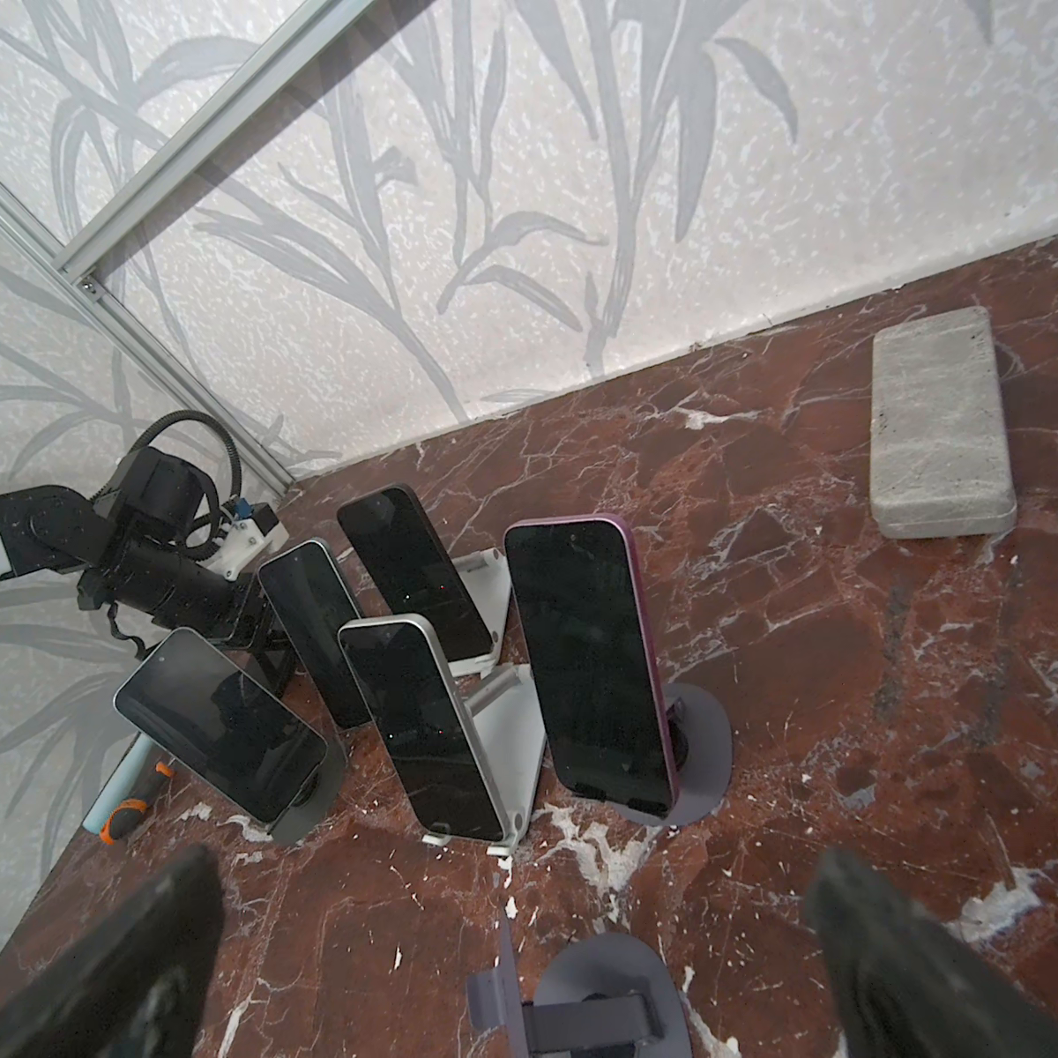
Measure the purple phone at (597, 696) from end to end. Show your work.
Actual size ≈ 14.5 cm
Edges: (565, 519), (617, 802)
Size in pixels = √((617 - 565)² + (802 - 519)²) = 288 px
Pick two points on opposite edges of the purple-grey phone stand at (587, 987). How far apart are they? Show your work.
Actual size ≈ 10.1 cm
Edges: (466, 987), (674, 987)
Size in pixels = 674 - 466 = 208 px
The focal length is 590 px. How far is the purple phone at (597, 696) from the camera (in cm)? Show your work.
Distance = focal length × actual size / size in pixels = 590 × 14.5 / 288 = 29.7 cm
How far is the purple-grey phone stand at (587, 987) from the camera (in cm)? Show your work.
Distance = focal length × actual size / size in pixels = 590 × 10.1 / 208 = 28.6 cm
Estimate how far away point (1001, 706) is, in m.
0.288
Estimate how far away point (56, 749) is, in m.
0.731
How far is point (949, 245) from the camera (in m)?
0.507
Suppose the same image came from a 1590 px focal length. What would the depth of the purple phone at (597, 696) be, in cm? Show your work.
Distance = focal length × actual size / size in pixels = 1590 × 14.5 / 288 = 80.1 cm
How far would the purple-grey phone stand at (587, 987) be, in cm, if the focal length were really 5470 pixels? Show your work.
Distance = focal length × actual size / size in pixels = 5470 × 10.1 / 208 = 265.6 cm
